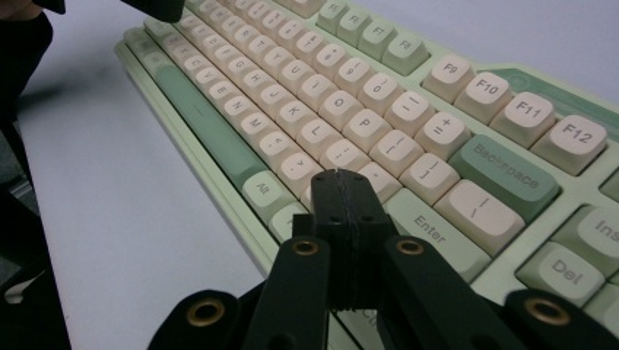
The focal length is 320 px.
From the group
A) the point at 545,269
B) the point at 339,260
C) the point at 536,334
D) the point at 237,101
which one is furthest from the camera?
the point at 237,101

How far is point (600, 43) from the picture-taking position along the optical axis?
7.31 inches

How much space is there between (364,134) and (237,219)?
70mm

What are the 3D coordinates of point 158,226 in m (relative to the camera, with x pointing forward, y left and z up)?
(0.178, 0.085, -0.029)

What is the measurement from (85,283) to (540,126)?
0.748ft

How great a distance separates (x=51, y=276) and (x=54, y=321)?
48 mm

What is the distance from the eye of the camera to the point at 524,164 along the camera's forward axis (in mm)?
119

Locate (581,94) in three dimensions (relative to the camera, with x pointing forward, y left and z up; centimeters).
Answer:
(13.6, -11.8, 3.5)

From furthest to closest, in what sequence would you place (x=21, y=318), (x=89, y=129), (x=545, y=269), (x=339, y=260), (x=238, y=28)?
(x=21, y=318), (x=89, y=129), (x=238, y=28), (x=545, y=269), (x=339, y=260)

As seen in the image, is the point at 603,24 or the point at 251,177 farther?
the point at 603,24

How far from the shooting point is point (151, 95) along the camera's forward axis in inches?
8.18

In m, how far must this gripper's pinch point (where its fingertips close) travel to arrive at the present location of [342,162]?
0.031

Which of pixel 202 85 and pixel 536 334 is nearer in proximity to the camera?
pixel 536 334

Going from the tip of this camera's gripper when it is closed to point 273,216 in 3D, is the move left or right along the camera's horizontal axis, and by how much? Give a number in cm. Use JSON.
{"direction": "left", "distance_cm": 2.4}

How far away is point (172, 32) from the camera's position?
0.232 metres

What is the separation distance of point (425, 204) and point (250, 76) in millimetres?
122

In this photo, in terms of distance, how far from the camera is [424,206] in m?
0.124

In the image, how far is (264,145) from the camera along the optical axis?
0.156 meters

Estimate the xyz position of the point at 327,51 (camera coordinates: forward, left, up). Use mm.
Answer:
(176, -10, 68)

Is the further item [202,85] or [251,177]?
[202,85]

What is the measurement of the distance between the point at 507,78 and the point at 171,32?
0.720 ft

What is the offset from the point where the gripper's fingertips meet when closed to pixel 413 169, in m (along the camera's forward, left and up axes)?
(0.019, -0.034, 0.009)

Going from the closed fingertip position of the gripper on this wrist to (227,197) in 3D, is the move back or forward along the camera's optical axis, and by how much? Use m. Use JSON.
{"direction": "forward", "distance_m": 0.039}

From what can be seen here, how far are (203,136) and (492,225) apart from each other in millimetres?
141

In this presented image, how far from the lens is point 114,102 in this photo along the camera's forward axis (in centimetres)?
24.9

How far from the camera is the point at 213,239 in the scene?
6.57 inches

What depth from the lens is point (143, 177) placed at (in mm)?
200
